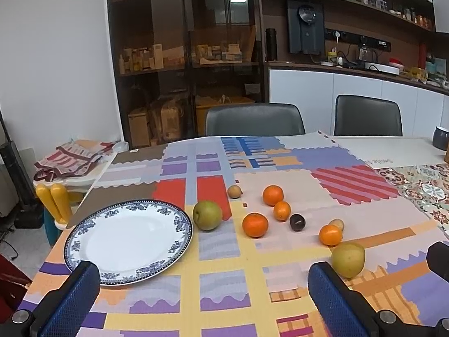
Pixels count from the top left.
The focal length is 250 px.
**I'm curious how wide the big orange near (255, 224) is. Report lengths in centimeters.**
Looks like 4.0 cm.

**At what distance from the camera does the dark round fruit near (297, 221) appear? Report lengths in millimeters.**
Its depth is about 382 mm.

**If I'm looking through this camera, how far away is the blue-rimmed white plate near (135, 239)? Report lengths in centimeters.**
Maybe 39.5 cm.

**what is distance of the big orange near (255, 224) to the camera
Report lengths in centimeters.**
Somewhere near 37.5 cm.

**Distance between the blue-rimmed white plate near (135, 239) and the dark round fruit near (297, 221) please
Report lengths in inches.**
~10.3 in

